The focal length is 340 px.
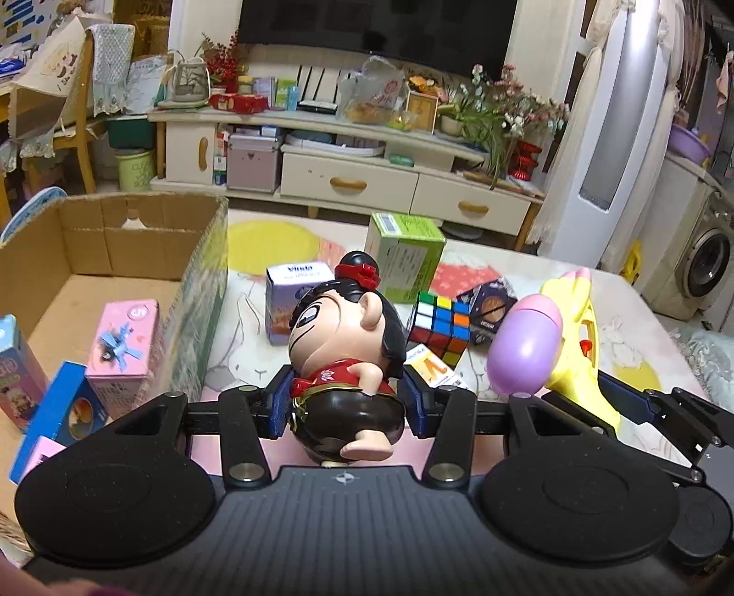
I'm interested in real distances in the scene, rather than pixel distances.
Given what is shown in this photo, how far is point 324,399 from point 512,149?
59.35 inches

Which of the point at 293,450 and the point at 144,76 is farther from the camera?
the point at 144,76

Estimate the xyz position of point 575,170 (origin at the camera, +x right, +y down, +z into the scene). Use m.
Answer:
(0.896, -0.531, 1.104)

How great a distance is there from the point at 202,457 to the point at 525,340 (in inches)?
8.50

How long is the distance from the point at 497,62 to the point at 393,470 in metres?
1.552

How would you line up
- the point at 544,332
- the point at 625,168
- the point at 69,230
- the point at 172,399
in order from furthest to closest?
the point at 625,168 → the point at 69,230 → the point at 544,332 → the point at 172,399

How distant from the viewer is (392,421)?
11.7 centimetres

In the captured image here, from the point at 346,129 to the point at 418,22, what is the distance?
23.30 inches

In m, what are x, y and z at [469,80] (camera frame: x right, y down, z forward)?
(0.507, -0.977, 1.226)

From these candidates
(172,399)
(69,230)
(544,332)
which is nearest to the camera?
(172,399)

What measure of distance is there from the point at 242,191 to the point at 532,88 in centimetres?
138.2

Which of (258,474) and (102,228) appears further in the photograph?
(102,228)

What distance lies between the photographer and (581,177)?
1.119 metres

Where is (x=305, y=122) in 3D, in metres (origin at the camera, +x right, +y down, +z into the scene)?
(-0.182, -0.667, 1.142)

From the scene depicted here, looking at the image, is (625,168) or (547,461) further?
(625,168)

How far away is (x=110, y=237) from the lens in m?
0.276

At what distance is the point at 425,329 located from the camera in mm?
255

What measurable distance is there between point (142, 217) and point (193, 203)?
0.062 meters

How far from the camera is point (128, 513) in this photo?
0.042m

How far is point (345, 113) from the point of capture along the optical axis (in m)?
1.215

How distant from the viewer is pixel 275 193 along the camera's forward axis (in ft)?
4.307

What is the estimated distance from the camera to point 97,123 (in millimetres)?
1013

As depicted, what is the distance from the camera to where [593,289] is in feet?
1.584
